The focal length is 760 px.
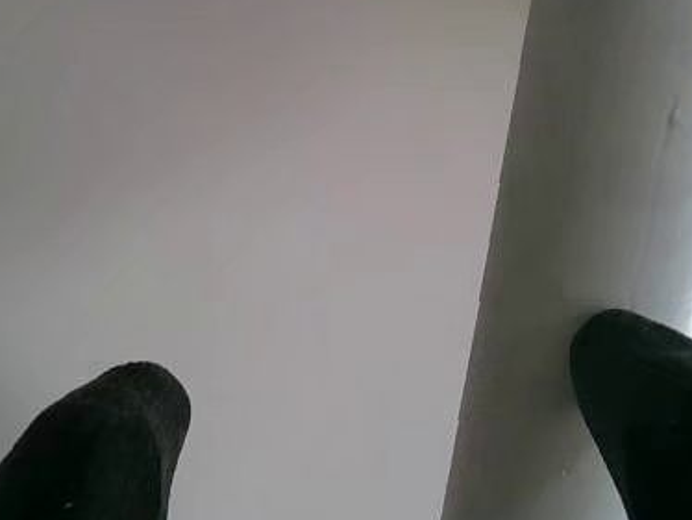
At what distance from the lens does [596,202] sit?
3.84 inches

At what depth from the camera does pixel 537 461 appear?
4.14 inches

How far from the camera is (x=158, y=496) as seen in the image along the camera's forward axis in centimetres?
8.4

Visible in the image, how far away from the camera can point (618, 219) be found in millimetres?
98

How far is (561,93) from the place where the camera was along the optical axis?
0.097m

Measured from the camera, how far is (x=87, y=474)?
0.070 meters

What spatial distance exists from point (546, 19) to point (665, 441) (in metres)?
0.055

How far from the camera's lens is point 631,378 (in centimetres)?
8.3

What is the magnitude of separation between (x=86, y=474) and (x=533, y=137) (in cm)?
6.9

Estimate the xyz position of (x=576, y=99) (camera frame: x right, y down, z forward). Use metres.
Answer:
(0.029, -0.020, 0.096)

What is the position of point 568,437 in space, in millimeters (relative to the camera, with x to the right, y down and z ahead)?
(31, 25, 103)

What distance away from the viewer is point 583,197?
0.098 meters

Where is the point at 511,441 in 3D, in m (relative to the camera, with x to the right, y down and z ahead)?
(0.024, 0.026, 0.106)

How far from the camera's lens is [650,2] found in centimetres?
9.0

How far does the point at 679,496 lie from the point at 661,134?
0.150 ft

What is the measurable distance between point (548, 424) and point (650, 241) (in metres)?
0.028
